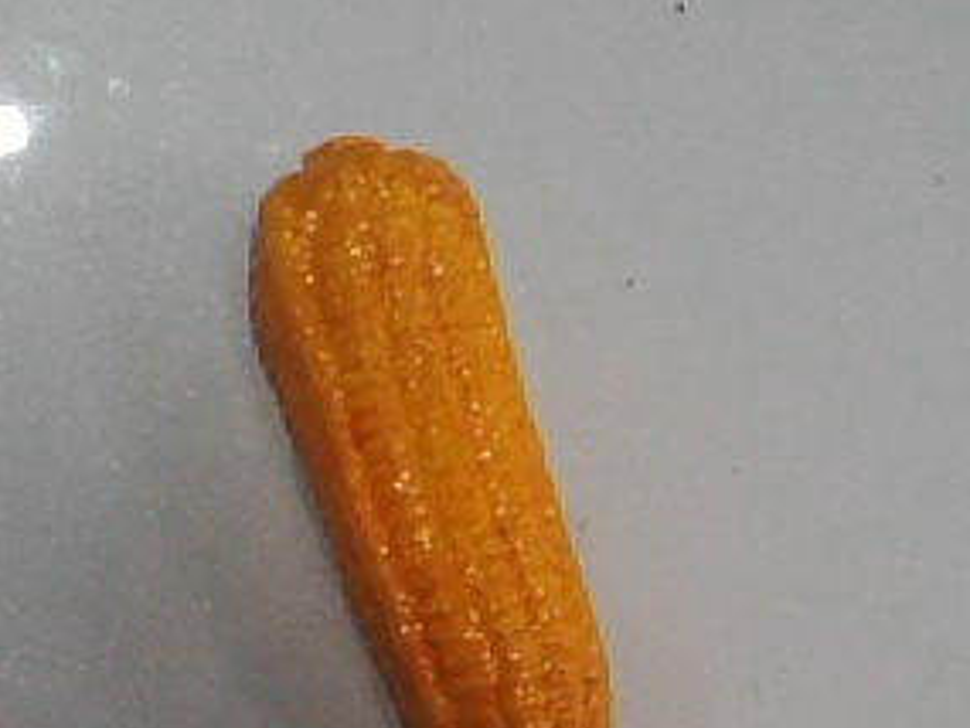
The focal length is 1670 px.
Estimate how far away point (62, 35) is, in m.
0.362
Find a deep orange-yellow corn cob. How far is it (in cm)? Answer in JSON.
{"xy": [379, 304], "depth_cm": 29.7}
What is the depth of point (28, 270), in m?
0.348
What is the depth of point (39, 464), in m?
0.336
